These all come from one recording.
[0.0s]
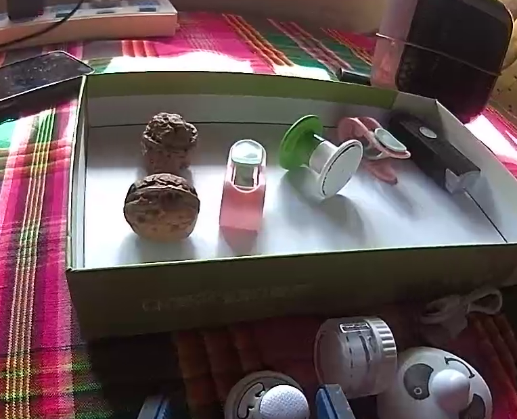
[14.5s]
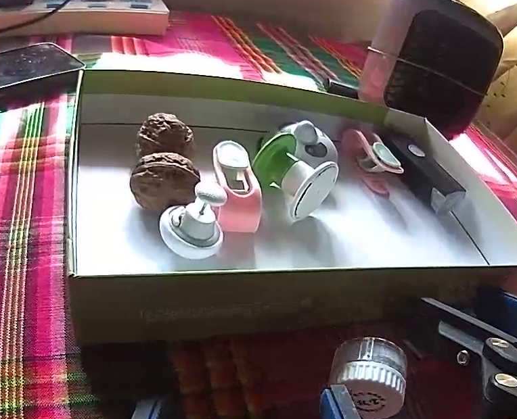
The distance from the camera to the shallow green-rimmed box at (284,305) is 0.138 metres.
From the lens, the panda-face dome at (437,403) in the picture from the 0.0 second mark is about 0.115 metres away.
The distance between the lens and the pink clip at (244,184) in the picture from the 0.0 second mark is 0.182 metres.
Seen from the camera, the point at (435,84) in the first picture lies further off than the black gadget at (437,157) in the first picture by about 0.077 metres.
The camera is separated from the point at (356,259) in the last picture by 0.197 metres.
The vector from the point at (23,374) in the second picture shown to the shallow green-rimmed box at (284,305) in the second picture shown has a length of 0.091 metres.
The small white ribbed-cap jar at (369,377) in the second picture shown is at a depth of 0.118 metres.
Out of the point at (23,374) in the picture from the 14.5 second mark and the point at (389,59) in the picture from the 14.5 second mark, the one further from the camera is the point at (389,59) in the picture from the 14.5 second mark.
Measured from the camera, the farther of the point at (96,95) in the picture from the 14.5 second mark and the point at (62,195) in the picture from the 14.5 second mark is the point at (96,95) in the picture from the 14.5 second mark.
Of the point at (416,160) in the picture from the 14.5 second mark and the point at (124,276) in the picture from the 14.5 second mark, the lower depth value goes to the point at (124,276) in the picture from the 14.5 second mark.
